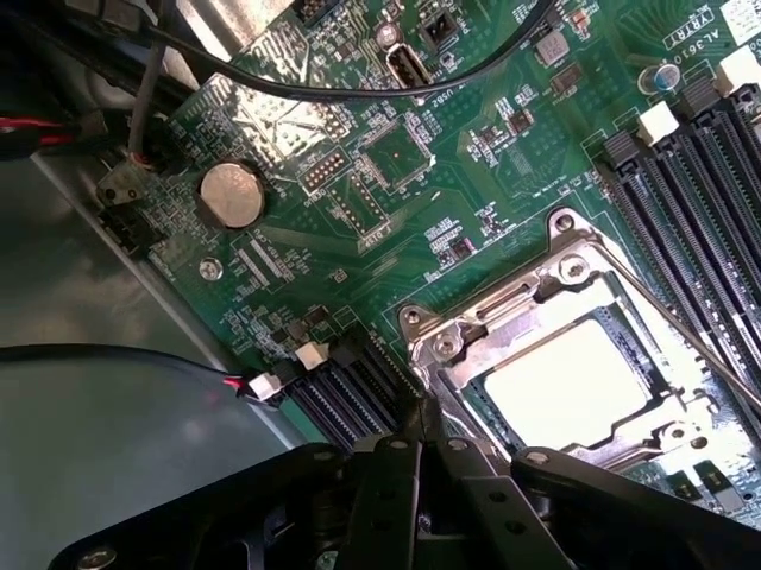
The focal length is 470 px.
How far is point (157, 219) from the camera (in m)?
0.155
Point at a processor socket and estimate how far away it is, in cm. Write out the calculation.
Pixel: (585, 373)
Edge pixels: (468, 424), (654, 308)
Size in pixels = √((654 - 468)² + (424 - 308)²) = 219 px
Actual size ≈ 7.2 cm
Depth = focal length · actual size / size in pixels = 470 · 7.2 / 219 = 15.5 cm
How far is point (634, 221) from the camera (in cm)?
13.5
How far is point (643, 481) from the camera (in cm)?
16.9
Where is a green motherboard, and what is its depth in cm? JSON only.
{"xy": [402, 201], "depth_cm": 14.5}
